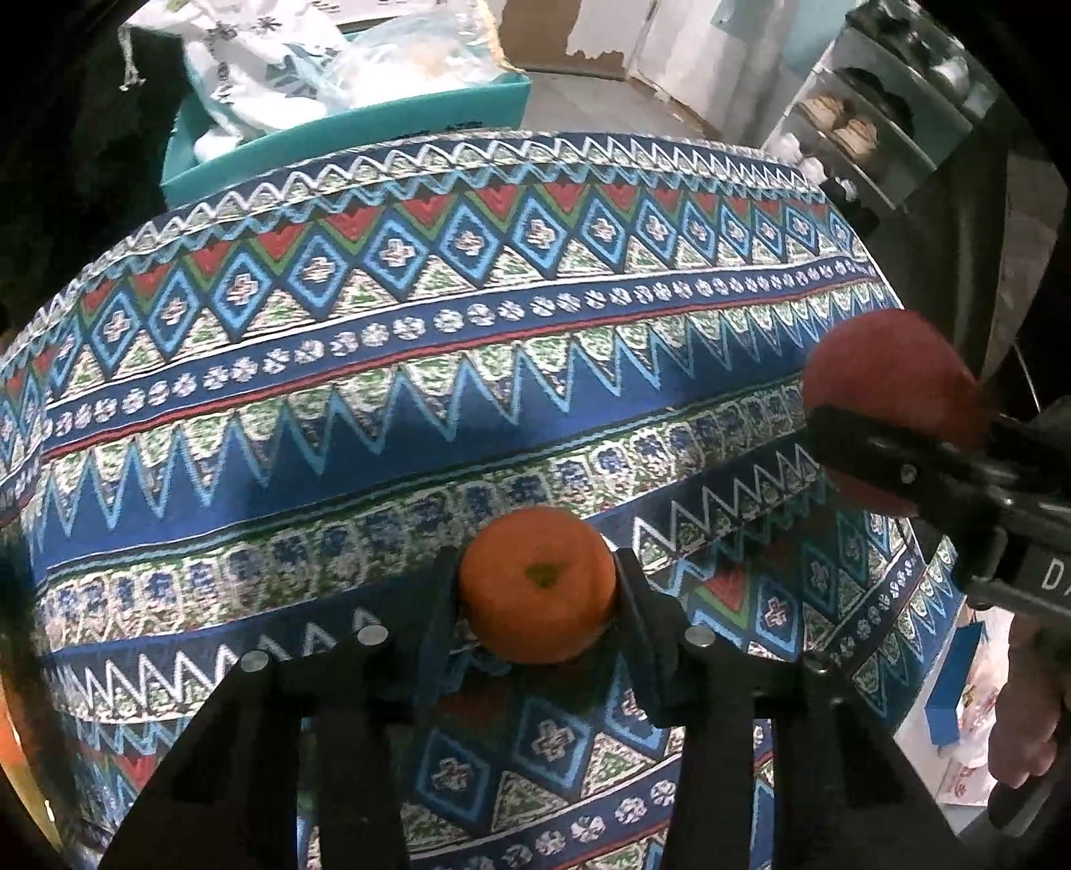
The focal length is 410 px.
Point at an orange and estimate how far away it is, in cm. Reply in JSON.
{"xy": [537, 578], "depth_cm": 9.7}
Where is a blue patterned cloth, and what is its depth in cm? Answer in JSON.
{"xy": [343, 361], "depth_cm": 14.6}
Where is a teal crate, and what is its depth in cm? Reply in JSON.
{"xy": [496, 104], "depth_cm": 28.4}
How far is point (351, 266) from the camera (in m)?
0.16
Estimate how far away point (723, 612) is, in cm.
14.5
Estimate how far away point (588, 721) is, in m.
0.12
